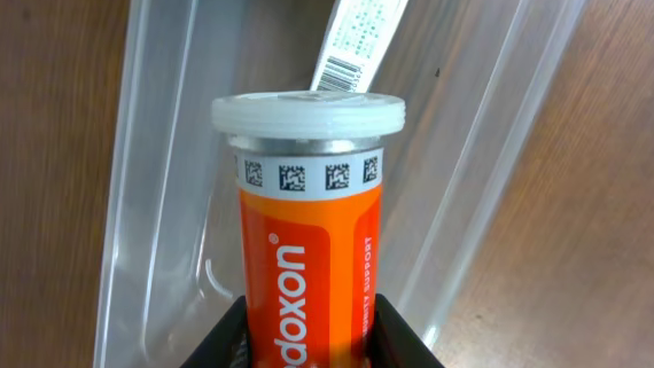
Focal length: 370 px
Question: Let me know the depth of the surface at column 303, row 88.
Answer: 0.222 metres

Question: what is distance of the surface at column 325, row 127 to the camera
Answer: 0.060 metres

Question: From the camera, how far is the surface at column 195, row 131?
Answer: 0.232 metres

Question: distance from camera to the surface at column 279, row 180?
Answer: 0.065 metres

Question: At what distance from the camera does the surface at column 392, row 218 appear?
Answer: 0.244 metres

